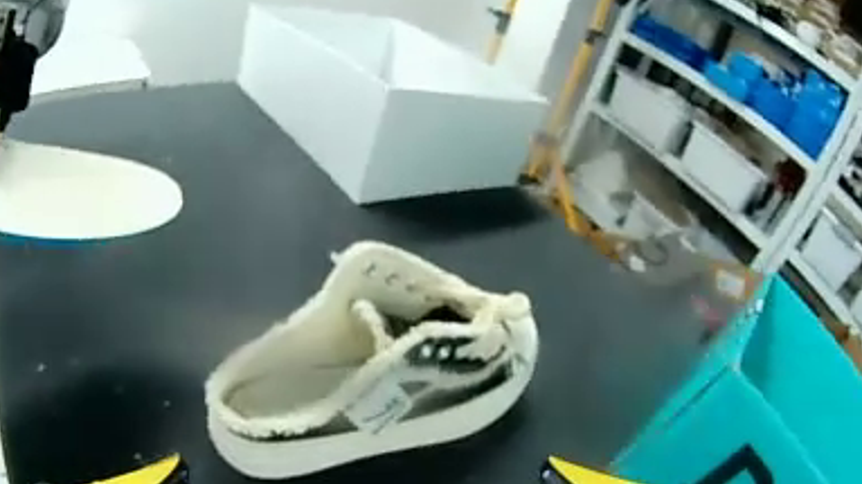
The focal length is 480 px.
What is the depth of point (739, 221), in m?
1.628
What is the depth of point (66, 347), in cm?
29.6
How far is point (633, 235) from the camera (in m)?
2.151
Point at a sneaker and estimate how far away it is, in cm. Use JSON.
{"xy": [403, 359], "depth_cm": 25.9}
